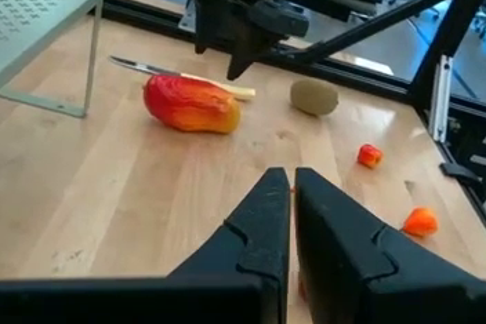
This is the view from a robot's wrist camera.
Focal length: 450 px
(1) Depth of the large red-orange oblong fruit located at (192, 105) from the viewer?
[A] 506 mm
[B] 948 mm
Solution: A
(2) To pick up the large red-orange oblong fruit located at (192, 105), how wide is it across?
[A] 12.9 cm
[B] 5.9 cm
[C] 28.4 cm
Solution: B
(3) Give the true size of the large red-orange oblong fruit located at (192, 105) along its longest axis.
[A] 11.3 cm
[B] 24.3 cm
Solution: A
